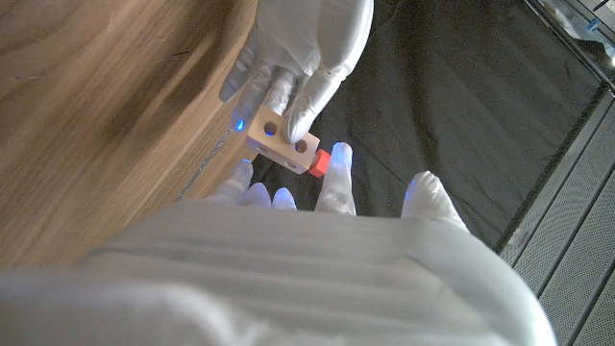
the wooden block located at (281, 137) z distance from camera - 7.8 inches.
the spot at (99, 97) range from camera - 7.1 inches.
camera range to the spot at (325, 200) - 5.1 inches.
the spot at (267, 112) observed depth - 7.7 inches.
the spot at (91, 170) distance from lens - 8.6 inches.
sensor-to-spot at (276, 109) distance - 7.9 inches.
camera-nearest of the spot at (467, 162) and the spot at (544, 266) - The spot at (467, 162).
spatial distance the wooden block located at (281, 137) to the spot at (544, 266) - 70.9 inches.
